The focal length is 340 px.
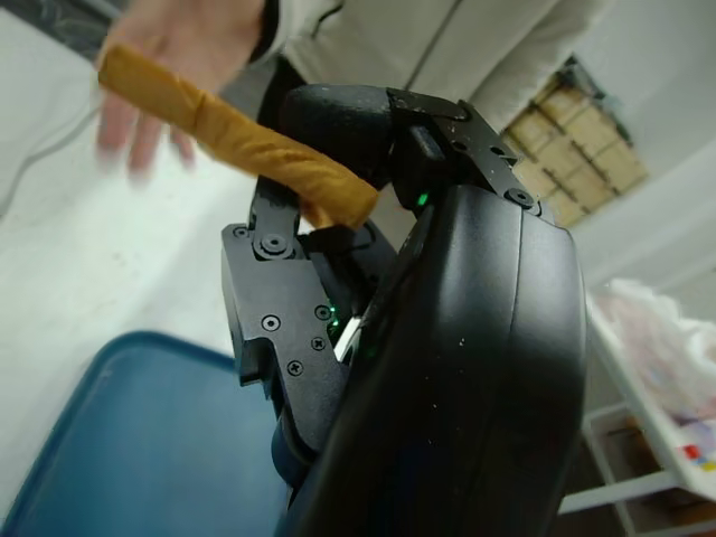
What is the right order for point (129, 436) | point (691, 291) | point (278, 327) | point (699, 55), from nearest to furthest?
point (278, 327)
point (129, 436)
point (699, 55)
point (691, 291)

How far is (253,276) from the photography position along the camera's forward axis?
2.99 inches

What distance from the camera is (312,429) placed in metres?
0.061

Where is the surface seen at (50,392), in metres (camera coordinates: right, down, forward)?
(-0.180, 0.079, 0.201)

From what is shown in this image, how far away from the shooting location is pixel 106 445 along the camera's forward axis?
0.199 m

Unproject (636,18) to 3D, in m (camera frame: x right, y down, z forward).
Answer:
(2.204, -1.856, 2.451)

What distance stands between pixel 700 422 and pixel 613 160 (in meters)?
2.233

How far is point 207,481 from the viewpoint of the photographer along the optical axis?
0.220m

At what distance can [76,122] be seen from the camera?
13.33 inches

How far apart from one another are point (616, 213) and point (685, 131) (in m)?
0.798

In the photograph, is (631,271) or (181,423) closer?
(181,423)

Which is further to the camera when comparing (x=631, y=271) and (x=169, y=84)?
(x=631, y=271)

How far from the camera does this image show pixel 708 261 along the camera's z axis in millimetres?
2883

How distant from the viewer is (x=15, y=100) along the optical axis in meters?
0.307

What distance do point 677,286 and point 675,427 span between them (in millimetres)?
2774

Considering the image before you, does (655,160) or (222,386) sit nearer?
(222,386)

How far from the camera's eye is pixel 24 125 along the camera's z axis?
298mm

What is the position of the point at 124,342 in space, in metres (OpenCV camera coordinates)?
(-0.156, 0.057, 0.237)

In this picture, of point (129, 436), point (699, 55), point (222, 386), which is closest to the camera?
point (129, 436)

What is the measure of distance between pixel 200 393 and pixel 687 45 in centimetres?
391.2

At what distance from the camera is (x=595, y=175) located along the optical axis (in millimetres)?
2727

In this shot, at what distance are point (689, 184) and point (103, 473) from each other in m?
3.851

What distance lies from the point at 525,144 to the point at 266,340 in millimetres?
3258
